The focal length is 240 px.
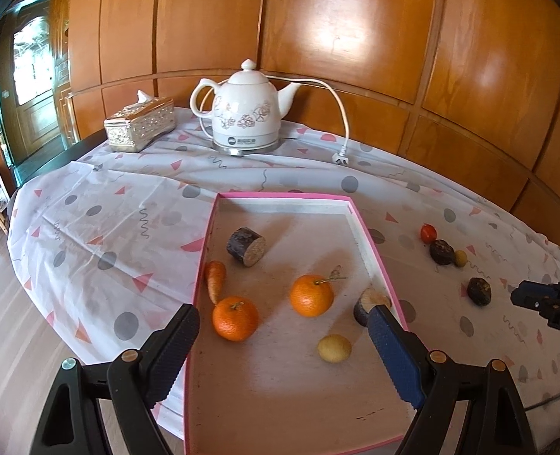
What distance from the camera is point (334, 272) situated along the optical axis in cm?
26.3

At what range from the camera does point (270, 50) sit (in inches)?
18.27

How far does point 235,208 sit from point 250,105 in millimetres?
227

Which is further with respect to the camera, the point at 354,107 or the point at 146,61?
the point at 146,61

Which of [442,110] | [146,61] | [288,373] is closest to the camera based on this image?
[288,373]

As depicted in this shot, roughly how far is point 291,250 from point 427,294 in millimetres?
187

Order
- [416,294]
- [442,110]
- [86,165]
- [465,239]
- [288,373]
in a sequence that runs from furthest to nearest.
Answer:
[86,165] → [442,110] → [465,239] → [416,294] → [288,373]

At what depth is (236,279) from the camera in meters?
0.245

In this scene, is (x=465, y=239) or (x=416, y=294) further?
(x=465, y=239)

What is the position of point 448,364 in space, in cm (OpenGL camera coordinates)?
(5.9, -4.7, -5.7)

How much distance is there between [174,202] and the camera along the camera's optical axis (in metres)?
0.344

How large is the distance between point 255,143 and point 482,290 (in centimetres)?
48.4

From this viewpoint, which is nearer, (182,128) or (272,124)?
(272,124)

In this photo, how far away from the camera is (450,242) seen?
0.342 metres

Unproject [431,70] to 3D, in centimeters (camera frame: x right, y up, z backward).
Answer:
(32.6, 34.9, -35.6)

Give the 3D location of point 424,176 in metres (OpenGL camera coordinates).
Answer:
(0.333, 0.122, -0.469)

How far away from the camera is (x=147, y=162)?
43.8 cm

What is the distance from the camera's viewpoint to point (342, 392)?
0.535 ft

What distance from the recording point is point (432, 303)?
243mm

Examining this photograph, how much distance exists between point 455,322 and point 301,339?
0.666 ft

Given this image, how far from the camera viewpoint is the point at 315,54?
43.7 cm

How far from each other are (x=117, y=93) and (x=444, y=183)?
1.150m

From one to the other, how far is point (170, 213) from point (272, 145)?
0.276m
